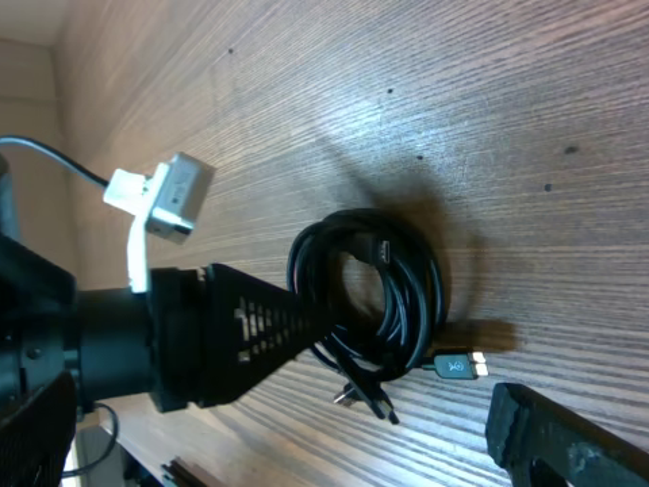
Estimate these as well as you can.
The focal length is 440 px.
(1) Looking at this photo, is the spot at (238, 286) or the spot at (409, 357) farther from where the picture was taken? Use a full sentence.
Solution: Checking the spot at (238, 286) against the spot at (409, 357), the farther from the camera turns out to be the spot at (409, 357).
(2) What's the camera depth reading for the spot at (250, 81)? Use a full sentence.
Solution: Measured from the camera, the spot at (250, 81) is 35.9 cm away.
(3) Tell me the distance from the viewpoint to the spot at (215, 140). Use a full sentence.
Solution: The spot at (215, 140) lies at roughly 40.9 cm from the camera.
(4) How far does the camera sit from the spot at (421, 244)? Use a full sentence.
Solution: The camera sees the spot at (421, 244) at a depth of 24.9 cm.
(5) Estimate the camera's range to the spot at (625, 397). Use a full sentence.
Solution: In camera coordinates, the spot at (625, 397) has a depth of 19.2 cm.
